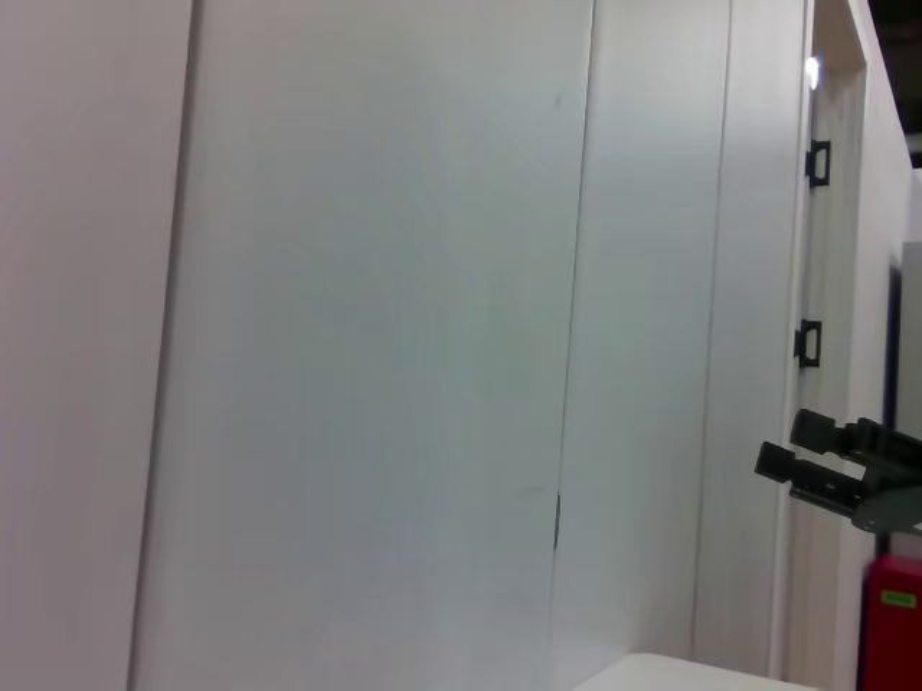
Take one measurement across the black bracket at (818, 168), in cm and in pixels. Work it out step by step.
Actual size ~ 6.8 cm
Edge pixels: (818, 140), (818, 186)
Size in the image = 186 - 140 = 46 px
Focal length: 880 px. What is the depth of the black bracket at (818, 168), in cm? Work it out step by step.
Distance = focal length * actual size / size in the image = 880 * 6.8 / 46 = 130.1 cm
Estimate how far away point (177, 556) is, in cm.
35.5
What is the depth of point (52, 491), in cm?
30.7
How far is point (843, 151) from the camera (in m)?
1.293
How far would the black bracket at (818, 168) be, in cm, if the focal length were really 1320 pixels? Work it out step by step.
Distance = focal length * actual size / size in the image = 1320 * 6.8 / 46 = 195.1 cm
